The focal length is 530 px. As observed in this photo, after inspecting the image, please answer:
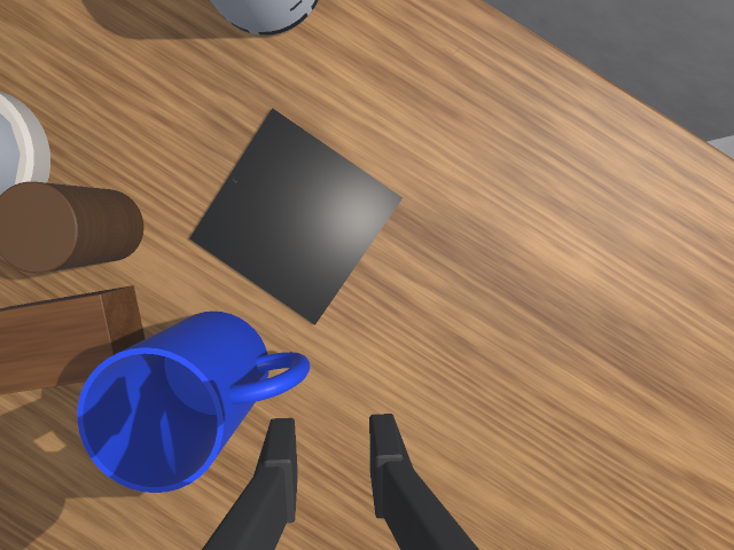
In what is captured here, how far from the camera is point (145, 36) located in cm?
33.8

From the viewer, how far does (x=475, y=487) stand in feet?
1.19

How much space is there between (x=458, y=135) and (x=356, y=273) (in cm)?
10.8

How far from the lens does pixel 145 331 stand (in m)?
0.36

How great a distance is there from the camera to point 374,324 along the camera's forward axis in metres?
0.35

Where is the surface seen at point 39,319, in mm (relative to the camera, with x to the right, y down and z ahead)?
(-198, 27, 316)

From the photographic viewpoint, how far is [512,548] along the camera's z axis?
36.5 cm

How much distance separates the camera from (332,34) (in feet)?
1.09

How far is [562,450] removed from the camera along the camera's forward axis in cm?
35.7

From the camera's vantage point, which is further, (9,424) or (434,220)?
(9,424)

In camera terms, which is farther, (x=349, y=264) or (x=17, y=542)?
(x=17, y=542)

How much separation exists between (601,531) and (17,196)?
1.341ft

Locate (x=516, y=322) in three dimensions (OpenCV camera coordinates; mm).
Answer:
(96, 31, 349)

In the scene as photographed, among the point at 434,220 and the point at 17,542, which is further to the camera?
the point at 17,542

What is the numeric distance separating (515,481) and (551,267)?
0.475ft

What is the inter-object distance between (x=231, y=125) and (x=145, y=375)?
0.17m

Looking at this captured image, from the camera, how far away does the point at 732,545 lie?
35.9 centimetres
